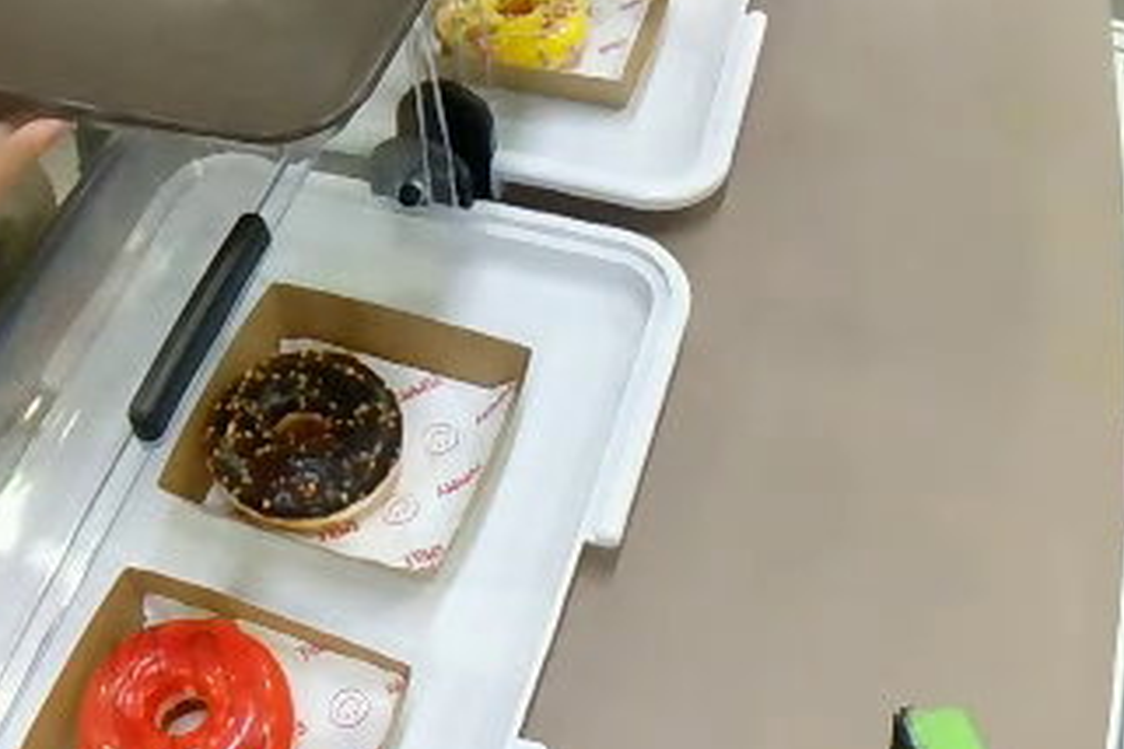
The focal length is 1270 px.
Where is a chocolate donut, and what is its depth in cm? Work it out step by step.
Position in the image: (302, 435)
Edges: (239, 505), (373, 372)
Size in pixels = √((373 − 239)² + (505 − 372)²) = 189 px
True size ≈ 9.2 cm
Depth = focal length × true size / size in pixels = 1270 × 9.2 / 189 = 61.8 cm
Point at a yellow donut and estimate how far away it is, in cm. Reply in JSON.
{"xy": [512, 12], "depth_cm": 76.4}
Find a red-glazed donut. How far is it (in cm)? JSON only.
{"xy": [176, 670], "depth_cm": 52.1}
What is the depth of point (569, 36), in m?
0.747
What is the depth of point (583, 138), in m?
0.714
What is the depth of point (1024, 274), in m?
0.658
